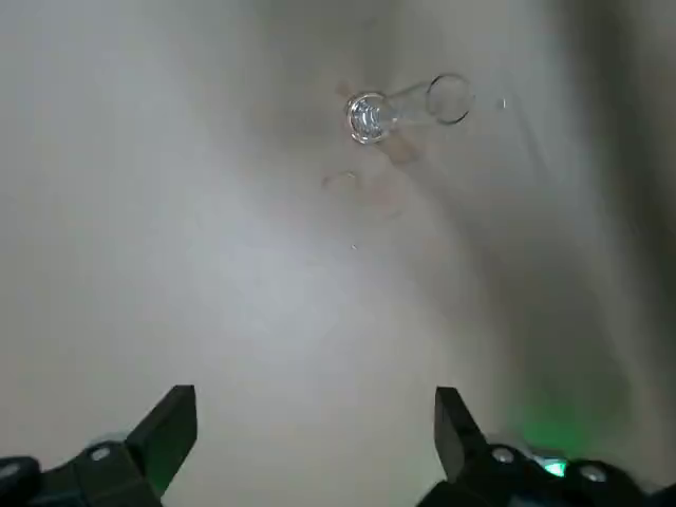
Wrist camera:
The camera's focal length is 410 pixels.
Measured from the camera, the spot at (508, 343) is 59.1 cm away.
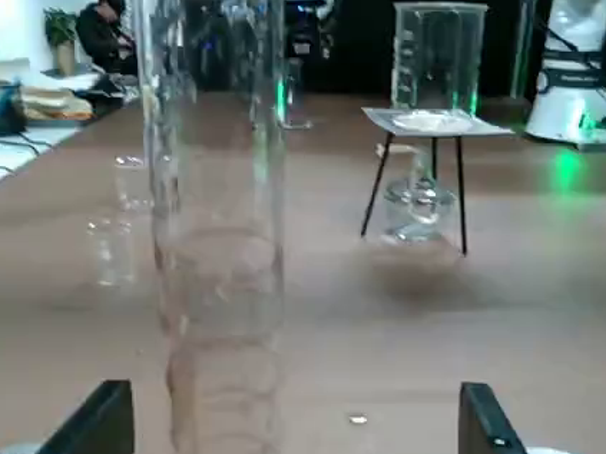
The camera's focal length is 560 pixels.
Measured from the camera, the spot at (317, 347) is 41.6 cm away.
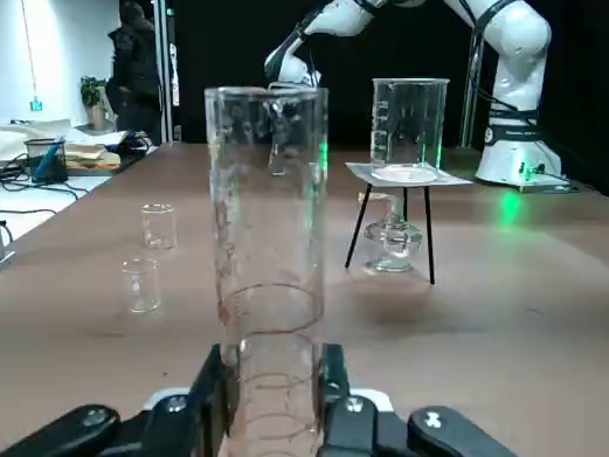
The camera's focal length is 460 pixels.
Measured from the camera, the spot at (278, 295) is 12.2 cm away.
